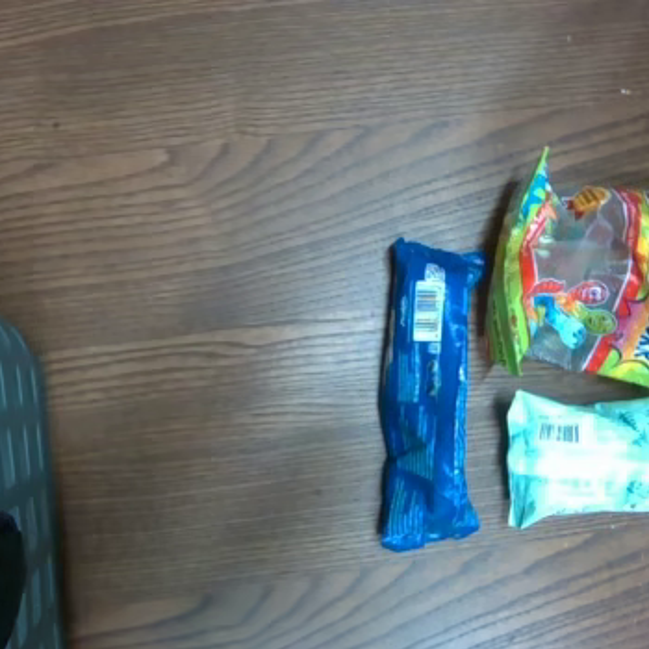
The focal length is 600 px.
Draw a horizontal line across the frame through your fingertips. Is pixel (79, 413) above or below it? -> above
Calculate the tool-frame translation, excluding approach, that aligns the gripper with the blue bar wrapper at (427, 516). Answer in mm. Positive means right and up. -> [56, -180]
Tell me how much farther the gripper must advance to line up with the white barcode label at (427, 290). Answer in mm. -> 267
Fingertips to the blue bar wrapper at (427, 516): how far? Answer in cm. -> 27.6
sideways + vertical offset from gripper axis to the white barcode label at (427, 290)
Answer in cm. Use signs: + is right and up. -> [5.7, -6.3]
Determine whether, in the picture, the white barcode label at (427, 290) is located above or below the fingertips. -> above
